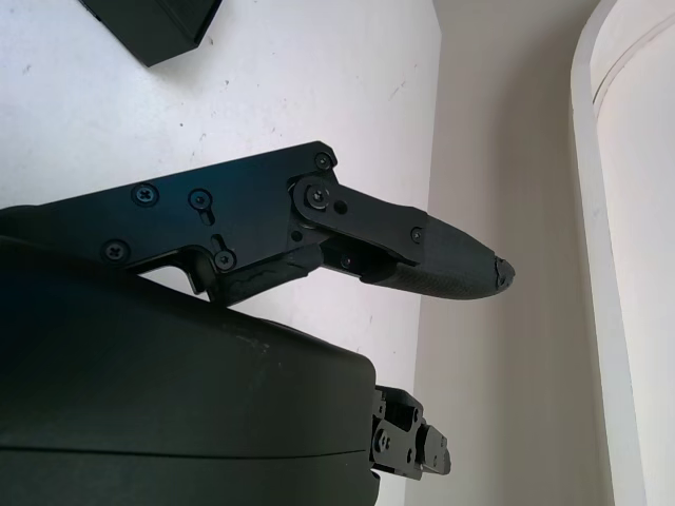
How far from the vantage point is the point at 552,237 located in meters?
0.591

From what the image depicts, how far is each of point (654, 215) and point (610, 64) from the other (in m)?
0.262

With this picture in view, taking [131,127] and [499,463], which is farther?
[499,463]

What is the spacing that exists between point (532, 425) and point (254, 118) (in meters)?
0.477

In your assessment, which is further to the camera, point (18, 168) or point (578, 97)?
point (578, 97)

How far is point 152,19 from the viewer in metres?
0.190

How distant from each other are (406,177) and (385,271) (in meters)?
0.523

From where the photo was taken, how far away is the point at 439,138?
734 mm

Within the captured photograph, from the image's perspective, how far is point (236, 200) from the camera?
8.0cm

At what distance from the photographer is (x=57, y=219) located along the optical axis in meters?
0.064

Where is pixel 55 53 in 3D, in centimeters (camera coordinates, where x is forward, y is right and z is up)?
(18.1, -12.8, 8.9)

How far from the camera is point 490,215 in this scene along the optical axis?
64.1 centimetres

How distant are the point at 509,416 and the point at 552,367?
3.27 inches

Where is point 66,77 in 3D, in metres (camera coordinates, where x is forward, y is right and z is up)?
(0.185, -0.126, 0.080)

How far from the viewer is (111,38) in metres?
0.204

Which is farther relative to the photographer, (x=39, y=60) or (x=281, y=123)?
(x=281, y=123)

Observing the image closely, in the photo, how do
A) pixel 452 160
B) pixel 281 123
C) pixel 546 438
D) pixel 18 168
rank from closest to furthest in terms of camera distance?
pixel 18 168 → pixel 281 123 → pixel 546 438 → pixel 452 160

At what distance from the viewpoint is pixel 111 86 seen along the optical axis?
0.667 ft

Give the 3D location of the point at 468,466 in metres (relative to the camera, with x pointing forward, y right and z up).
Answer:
(0.522, 0.155, -0.269)

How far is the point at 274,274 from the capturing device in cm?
8.6

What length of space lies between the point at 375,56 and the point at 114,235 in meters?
0.522

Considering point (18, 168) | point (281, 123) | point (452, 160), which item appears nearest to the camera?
point (18, 168)

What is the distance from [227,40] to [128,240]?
10.17 inches
